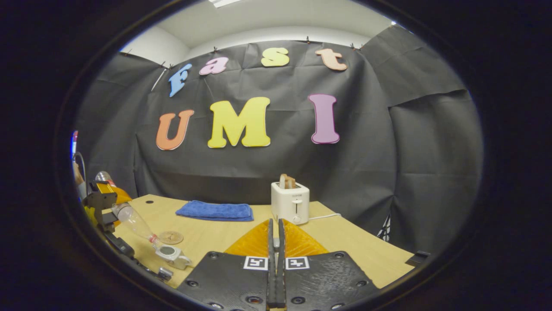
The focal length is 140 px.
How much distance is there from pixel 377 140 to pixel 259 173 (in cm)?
67.9

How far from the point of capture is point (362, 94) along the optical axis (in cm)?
59.0

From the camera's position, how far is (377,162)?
0.627 metres

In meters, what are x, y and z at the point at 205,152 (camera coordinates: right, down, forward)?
(-0.376, -0.100, 0.731)

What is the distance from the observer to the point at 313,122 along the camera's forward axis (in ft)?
2.193

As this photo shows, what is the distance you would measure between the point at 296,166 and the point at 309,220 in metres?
0.309

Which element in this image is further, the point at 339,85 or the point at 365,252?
the point at 339,85

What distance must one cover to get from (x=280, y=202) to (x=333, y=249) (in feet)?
0.860

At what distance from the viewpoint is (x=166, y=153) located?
2.443ft

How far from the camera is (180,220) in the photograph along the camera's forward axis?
499 mm

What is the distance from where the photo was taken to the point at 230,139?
0.717 m

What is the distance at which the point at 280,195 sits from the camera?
493 millimetres

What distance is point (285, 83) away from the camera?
0.673 meters

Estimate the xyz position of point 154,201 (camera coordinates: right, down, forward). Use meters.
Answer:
(-0.800, 0.250, 0.679)

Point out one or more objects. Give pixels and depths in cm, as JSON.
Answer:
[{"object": "folded blue towel", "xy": [214, 211], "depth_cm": 62.2}, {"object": "toaster", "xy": [290, 202], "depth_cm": 48.5}]

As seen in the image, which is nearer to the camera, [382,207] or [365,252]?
[365,252]

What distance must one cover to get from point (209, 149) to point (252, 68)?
2.072 ft

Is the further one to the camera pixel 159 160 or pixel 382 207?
pixel 159 160
